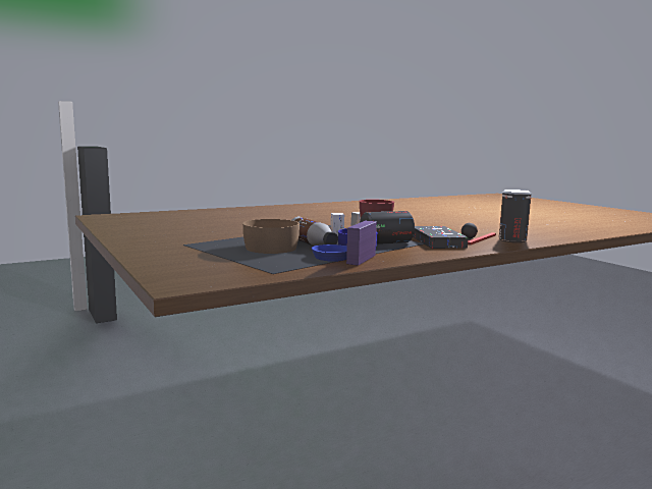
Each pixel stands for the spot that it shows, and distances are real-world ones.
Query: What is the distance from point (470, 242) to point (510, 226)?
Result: 11.8 cm
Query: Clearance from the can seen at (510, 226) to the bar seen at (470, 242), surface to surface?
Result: 2.3 cm
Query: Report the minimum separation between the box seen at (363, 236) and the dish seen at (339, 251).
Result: 0.8 cm
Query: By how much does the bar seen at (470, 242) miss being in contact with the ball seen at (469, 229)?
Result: 0.9 cm
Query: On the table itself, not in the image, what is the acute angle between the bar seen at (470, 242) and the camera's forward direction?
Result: 37°
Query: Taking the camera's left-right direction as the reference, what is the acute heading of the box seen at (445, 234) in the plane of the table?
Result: 82°
